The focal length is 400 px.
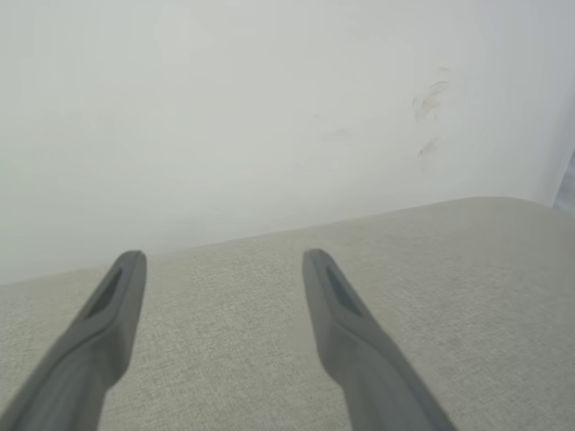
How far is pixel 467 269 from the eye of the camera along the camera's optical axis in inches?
16.09

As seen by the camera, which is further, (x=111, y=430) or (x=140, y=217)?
(x=140, y=217)

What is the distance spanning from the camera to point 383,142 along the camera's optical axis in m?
0.761

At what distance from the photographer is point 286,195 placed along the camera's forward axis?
27.52 inches

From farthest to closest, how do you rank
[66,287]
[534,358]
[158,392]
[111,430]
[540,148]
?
[540,148] → [66,287] → [534,358] → [158,392] → [111,430]

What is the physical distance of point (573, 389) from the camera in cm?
27.3

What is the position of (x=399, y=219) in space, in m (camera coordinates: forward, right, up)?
(0.532, 0.143, -0.006)

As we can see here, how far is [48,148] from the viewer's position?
1.590 ft

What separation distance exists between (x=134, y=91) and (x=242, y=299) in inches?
13.35

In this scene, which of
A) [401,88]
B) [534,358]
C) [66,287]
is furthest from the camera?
[401,88]

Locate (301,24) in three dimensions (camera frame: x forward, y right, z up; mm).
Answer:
(597, 20, 279)

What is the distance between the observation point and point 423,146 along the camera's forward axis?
0.813 metres

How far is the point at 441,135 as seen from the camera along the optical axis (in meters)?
0.825

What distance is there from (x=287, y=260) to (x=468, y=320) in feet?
0.561

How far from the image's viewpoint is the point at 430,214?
0.549 m

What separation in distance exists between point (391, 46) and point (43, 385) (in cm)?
73.0

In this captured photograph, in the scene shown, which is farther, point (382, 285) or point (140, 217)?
point (140, 217)

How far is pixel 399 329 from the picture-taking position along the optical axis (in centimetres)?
31.4

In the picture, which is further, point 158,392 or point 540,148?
point 540,148

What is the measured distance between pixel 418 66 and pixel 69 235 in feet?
2.109

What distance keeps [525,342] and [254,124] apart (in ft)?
1.477

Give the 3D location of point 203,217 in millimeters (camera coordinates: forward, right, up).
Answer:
(634, -136, -4)

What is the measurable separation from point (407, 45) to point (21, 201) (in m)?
0.651
